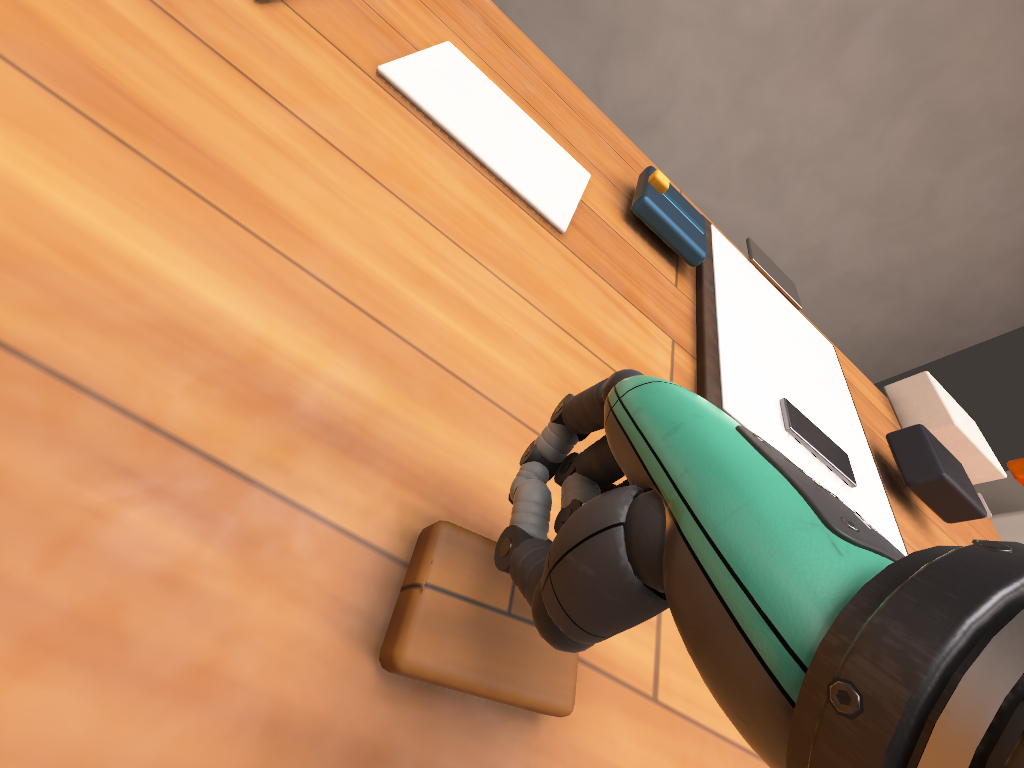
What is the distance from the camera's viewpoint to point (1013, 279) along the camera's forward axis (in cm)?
303.3

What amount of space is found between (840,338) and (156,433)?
15.462 ft

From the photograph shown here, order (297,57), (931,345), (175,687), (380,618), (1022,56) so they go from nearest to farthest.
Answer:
1. (175,687)
2. (380,618)
3. (297,57)
4. (1022,56)
5. (931,345)

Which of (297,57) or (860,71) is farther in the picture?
(860,71)

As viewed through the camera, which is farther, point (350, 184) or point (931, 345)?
point (931, 345)

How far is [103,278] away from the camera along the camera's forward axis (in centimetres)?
17.9

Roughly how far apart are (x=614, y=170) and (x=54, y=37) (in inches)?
21.92

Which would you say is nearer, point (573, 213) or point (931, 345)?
point (573, 213)

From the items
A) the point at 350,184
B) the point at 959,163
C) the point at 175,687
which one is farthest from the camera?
the point at 959,163

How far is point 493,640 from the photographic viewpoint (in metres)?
0.176

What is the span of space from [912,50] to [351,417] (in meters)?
3.787

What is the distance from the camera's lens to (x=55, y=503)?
14.1 cm

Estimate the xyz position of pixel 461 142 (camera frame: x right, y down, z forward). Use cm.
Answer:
(-4.7, -22.4, 38.6)

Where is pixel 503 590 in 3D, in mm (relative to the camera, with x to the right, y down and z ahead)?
(-4, 94, 189)

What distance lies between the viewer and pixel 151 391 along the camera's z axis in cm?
17.0

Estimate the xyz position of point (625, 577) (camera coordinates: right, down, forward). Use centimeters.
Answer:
(2.5, 4.2, 9.1)

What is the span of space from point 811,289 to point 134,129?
4304 millimetres

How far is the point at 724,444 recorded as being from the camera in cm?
9.4

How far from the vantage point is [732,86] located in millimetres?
2746

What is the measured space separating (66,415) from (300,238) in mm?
140

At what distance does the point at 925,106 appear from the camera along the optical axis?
2.549 metres

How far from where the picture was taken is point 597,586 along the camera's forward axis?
3.78 inches

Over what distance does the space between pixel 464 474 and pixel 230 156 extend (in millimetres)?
230
